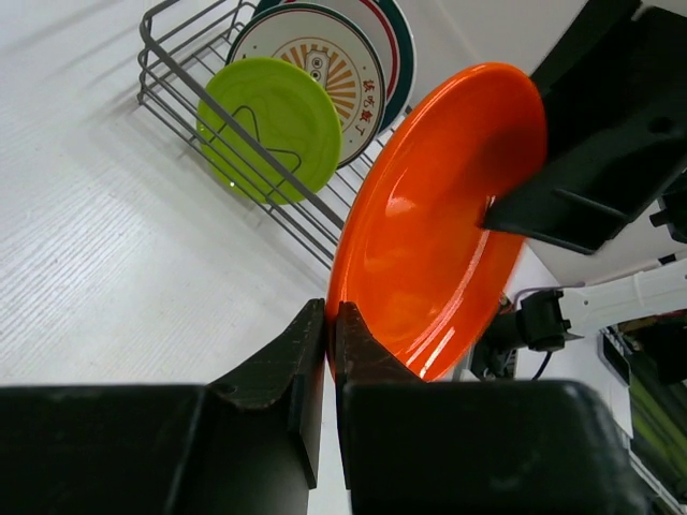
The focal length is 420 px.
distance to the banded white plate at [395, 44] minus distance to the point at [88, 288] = 107 mm
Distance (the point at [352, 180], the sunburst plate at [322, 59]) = 194 mm
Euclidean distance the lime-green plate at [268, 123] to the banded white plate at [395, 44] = 167 mm
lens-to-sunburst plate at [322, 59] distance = 443 mm
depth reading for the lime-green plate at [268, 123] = 416 mm
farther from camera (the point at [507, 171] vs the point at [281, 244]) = the point at [281, 244]
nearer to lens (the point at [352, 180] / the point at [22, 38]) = the point at [22, 38]
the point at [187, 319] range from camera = 392 mm
